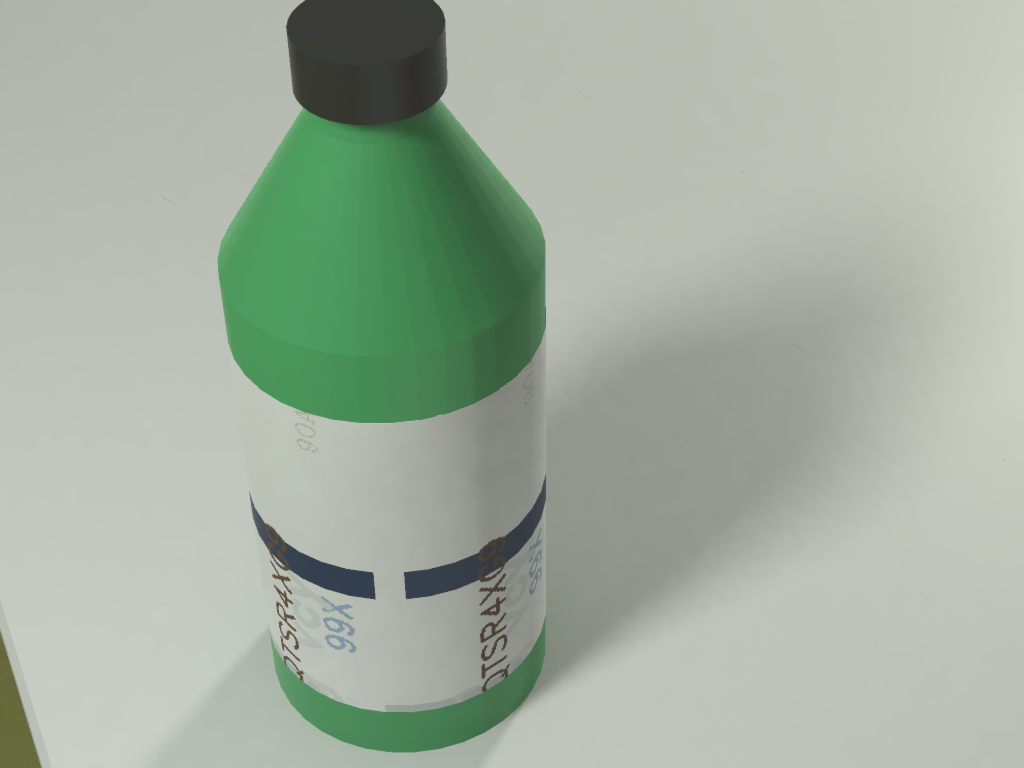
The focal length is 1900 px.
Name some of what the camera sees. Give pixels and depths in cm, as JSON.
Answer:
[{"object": "bottle", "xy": [391, 392], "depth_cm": 37.5}]

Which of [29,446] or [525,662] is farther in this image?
[29,446]

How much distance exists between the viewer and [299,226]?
36.9 centimetres

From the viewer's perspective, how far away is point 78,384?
1.808 ft

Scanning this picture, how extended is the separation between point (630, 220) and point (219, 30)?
7.41 inches

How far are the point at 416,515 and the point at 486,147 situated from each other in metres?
0.264

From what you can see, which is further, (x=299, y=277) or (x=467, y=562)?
(x=467, y=562)

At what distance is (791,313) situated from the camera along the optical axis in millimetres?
572

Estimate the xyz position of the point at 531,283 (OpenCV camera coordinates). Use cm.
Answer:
(0.4, -2.0, 38.4)

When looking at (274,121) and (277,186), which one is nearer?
(277,186)

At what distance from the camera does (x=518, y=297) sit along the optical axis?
0.380 m

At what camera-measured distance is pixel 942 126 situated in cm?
64.6

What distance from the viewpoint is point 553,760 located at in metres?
0.448

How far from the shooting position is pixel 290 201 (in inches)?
14.57

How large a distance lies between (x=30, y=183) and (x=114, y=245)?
48mm

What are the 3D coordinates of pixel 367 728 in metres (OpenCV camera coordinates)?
(-0.034, 0.081, 0.446)

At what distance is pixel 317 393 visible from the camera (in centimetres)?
37.8

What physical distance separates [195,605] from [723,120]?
268mm
